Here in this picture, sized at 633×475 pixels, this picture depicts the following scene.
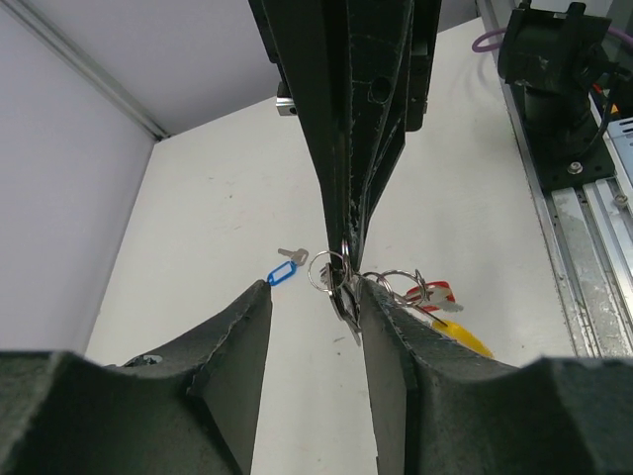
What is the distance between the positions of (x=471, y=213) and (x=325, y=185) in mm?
336

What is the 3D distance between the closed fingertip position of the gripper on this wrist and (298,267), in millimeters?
383

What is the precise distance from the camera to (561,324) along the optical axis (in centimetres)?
36.0

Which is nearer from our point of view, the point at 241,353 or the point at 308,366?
the point at 241,353

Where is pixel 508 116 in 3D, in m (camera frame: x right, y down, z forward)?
(0.245, -0.160, 0.491)

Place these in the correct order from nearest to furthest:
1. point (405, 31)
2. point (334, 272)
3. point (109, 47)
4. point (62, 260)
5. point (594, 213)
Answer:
point (405, 31), point (334, 272), point (594, 213), point (62, 260), point (109, 47)

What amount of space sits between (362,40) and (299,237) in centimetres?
42.6

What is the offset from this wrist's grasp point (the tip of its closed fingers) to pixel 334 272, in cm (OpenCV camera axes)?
(0.8, -0.3, 3.2)

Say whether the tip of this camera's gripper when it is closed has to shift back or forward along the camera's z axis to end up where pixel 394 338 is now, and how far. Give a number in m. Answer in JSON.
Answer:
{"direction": "back", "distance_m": 0.061}

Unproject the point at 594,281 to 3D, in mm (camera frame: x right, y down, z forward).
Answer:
(266, 38, 367)

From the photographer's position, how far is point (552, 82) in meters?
0.362

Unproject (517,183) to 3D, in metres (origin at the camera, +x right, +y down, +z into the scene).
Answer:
(0.231, -0.067, 0.444)

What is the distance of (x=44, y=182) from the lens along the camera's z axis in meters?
0.667

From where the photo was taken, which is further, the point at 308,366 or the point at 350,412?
the point at 308,366

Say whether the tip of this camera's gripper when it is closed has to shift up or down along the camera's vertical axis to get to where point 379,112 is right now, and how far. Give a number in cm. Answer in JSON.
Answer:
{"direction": "up", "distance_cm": 6.8}

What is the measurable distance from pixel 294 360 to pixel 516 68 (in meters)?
0.396

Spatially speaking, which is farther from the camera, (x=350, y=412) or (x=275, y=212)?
(x=275, y=212)

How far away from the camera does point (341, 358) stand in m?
0.442

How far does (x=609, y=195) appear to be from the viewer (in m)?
0.395

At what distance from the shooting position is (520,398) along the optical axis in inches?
1.53

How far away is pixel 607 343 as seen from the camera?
0.339 m

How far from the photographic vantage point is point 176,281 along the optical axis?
0.629 m

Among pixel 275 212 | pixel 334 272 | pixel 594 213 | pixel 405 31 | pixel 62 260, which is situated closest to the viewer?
pixel 405 31

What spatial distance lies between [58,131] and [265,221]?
0.447 m

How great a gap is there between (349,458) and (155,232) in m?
0.525

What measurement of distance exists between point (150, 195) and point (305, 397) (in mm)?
545

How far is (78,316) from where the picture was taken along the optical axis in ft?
2.224
